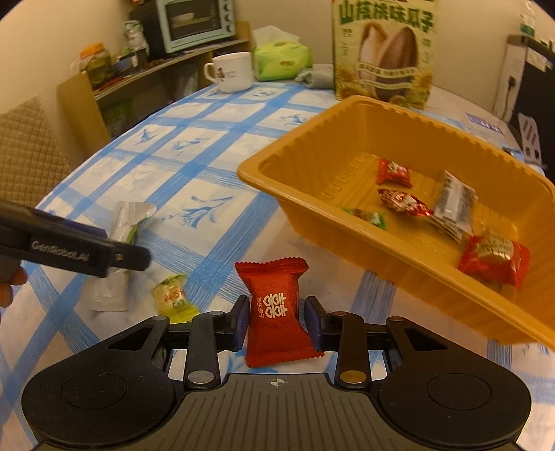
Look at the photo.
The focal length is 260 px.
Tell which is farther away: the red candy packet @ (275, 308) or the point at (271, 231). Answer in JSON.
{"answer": "point at (271, 231)"}
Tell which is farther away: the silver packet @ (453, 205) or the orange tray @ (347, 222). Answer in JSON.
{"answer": "silver packet"}
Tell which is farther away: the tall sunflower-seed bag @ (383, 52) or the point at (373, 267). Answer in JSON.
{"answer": "tall sunflower-seed bag @ (383, 52)"}
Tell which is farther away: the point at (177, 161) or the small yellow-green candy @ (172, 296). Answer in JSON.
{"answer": "point at (177, 161)"}
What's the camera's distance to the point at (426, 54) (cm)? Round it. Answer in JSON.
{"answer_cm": 32}
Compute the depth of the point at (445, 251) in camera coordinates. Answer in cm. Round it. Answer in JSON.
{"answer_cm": 19}
